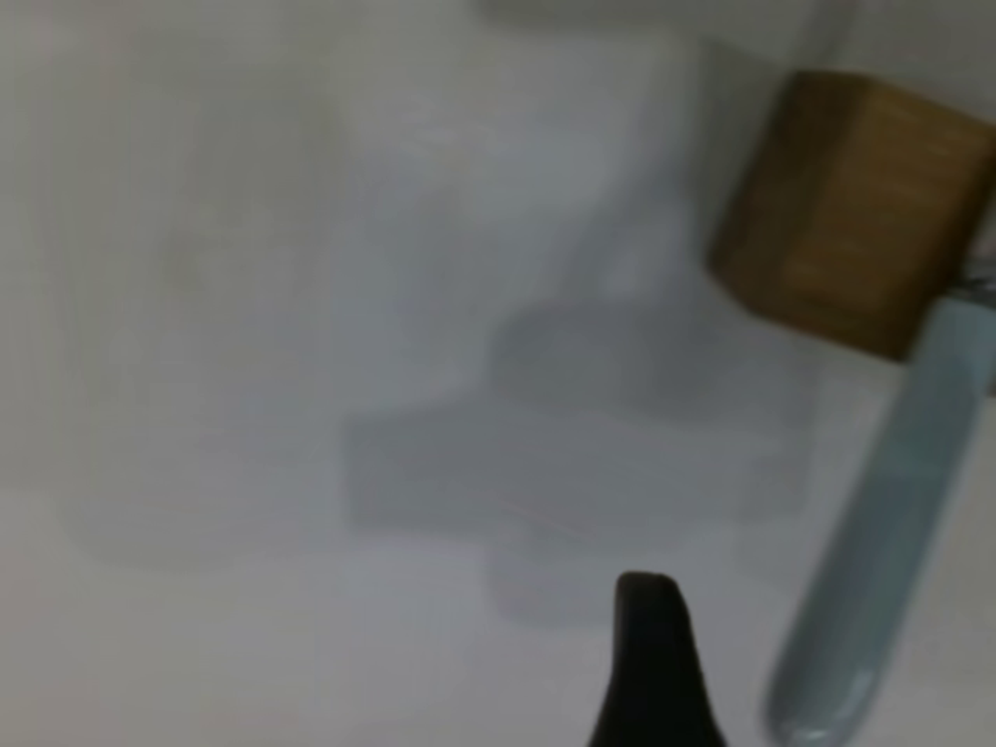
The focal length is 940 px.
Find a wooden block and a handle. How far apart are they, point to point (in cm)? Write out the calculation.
Wooden block: at (856, 210), depth ≈ 12.2 cm
Handle: at (834, 657), depth ≈ 11.5 cm
Gap in the image plane ≈ 5.5 cm
Depth gap = 12.2 - 11.5 = 0.7 cm
Straight-line distance = sqrt(gap in the image plane^2 + depth gap^2) = sqrt(5.5^2 + 0.7^2) = 5.5 cm
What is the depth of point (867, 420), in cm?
16.0
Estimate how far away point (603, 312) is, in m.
0.153
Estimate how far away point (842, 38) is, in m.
0.141
